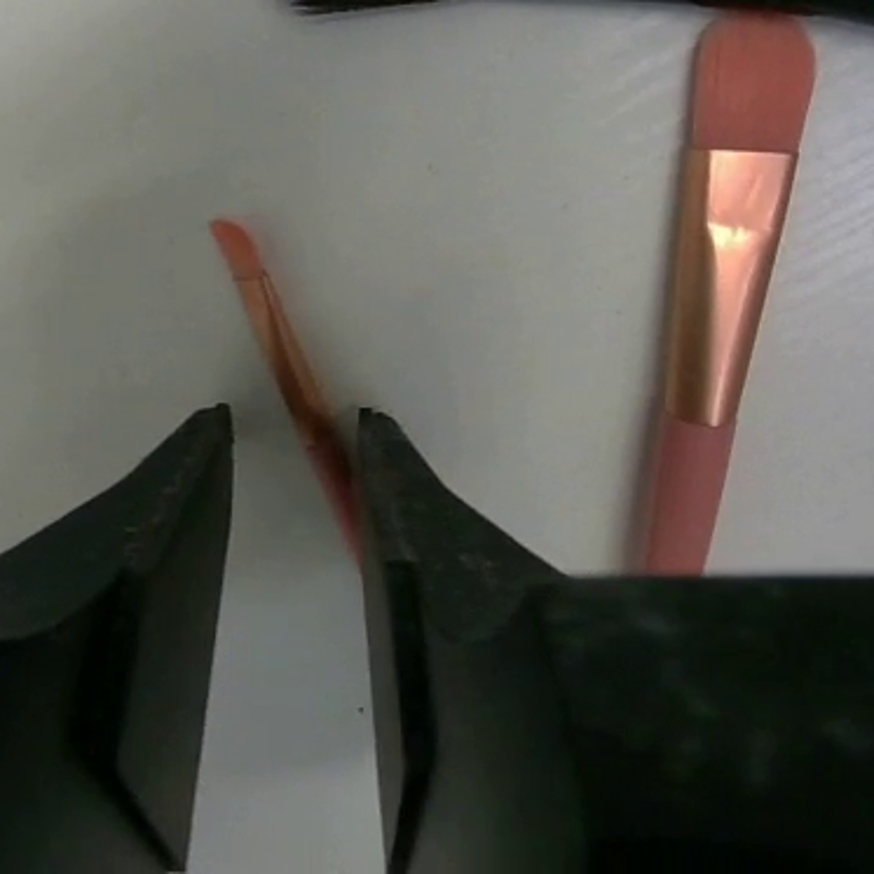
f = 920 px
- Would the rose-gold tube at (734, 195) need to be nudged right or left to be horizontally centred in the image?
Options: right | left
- left
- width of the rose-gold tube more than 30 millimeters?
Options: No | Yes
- No
